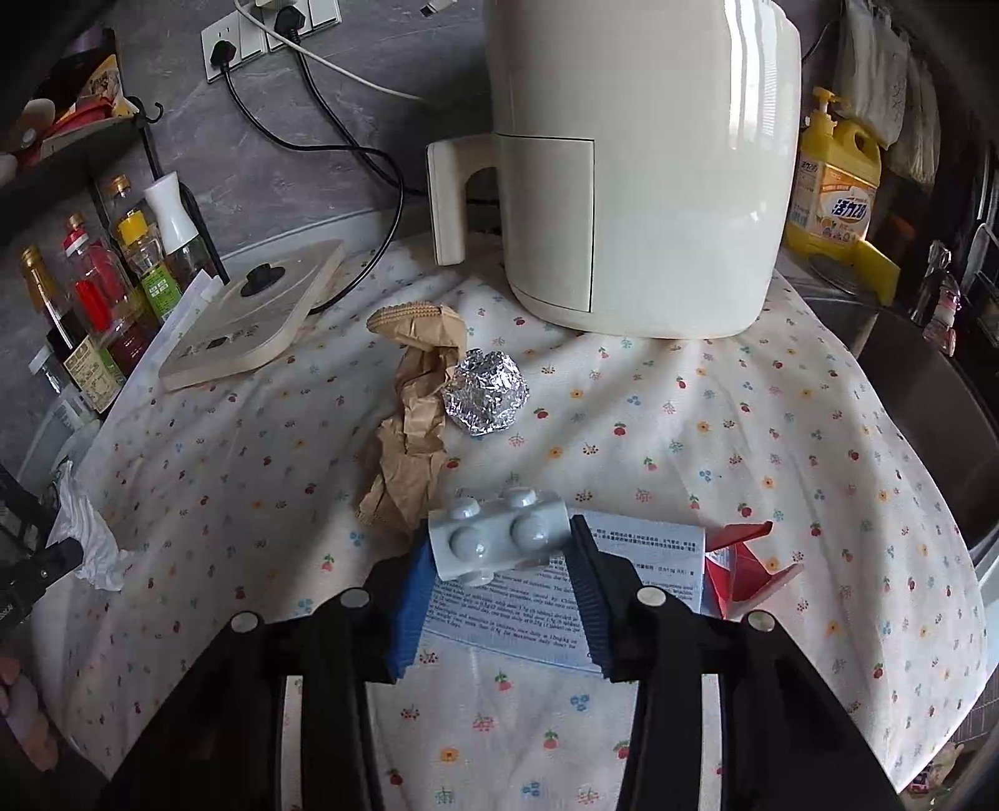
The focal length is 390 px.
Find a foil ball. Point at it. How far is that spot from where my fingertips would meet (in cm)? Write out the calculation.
Where the fingertips would meet: at (502, 533), depth ≈ 12.9 cm
Foil ball: at (487, 393), depth ≈ 18.5 cm
Forward = object depth - fingertip depth = 18.5 - 12.9 = 5.6 cm
Right of the fingertips ≈ -0.7 cm
Down from the fingertips ≈ -5.3 cm
Straight-line distance = √(forward² + right² + down²) = √(5.6² + (-0.7)² + (-5.3)²) = 7.7 cm
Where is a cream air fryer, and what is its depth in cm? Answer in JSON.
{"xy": [637, 155], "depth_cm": 14.8}
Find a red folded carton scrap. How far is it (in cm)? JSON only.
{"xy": [743, 561], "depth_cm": 14.0}
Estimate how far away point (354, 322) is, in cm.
28.2
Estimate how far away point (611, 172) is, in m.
0.159
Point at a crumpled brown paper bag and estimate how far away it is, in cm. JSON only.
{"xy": [419, 424], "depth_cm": 19.8}
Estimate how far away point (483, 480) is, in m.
0.187
